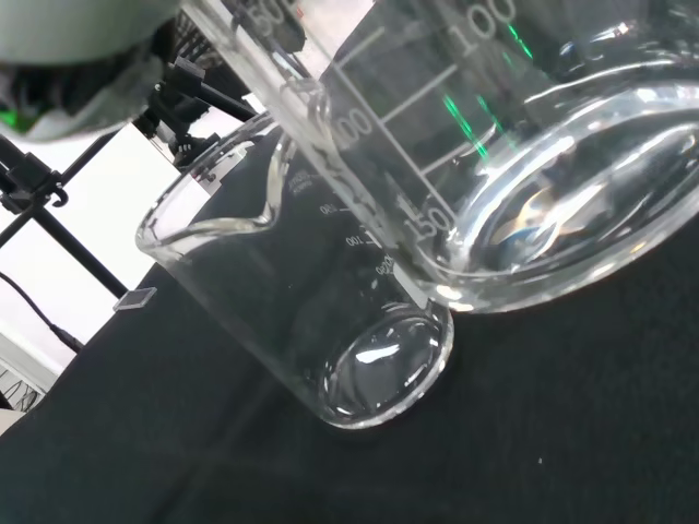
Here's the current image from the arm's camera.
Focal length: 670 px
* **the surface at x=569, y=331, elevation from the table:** 0.0 cm
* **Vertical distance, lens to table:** 14.8 cm
